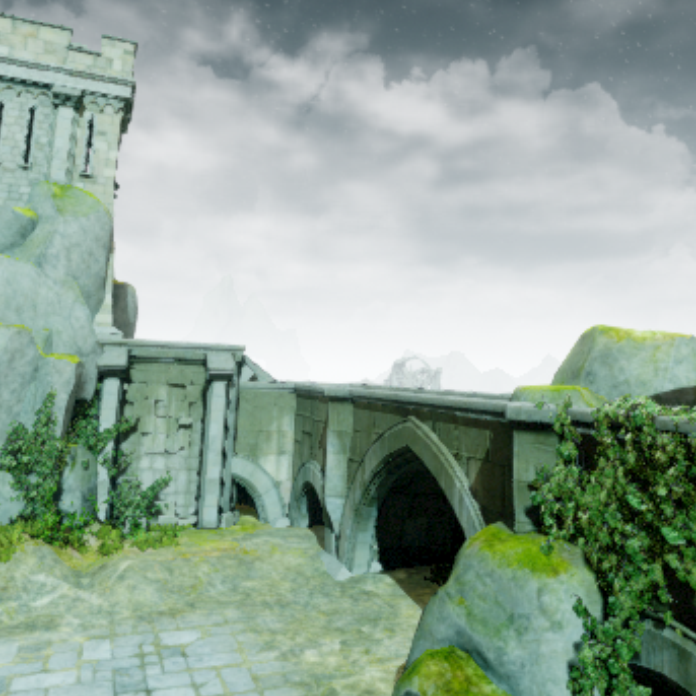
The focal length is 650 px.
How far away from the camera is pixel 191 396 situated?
899 inches

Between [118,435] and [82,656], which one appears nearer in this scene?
[82,656]

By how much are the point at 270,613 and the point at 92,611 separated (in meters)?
3.95

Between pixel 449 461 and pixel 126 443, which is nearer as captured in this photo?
pixel 449 461

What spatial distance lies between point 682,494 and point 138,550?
16469 mm

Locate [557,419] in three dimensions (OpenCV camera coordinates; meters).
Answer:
(3.27, 1.04, 10.33)

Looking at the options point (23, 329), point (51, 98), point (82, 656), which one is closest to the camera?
point (82, 656)

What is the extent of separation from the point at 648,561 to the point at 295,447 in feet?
54.6

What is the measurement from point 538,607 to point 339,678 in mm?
4935

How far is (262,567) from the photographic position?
62.8 ft

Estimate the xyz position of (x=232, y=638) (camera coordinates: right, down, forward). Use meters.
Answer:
(-2.37, 5.83, 14.37)

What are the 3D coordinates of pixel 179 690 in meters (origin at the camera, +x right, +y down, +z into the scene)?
(-2.86, 5.73, 12.07)

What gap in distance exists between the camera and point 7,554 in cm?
1633

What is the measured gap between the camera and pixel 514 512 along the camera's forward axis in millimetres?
10860

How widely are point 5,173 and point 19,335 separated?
21.1 feet

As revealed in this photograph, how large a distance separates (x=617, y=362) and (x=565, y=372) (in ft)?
5.10

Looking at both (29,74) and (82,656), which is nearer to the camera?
(82,656)

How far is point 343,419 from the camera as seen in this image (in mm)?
19247

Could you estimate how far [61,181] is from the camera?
21796 millimetres

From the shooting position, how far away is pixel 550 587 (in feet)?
30.4

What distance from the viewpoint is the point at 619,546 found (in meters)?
9.37

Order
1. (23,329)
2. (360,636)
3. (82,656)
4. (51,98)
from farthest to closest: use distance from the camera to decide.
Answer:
(51,98) > (23,329) > (360,636) > (82,656)

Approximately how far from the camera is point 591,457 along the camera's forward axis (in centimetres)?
990
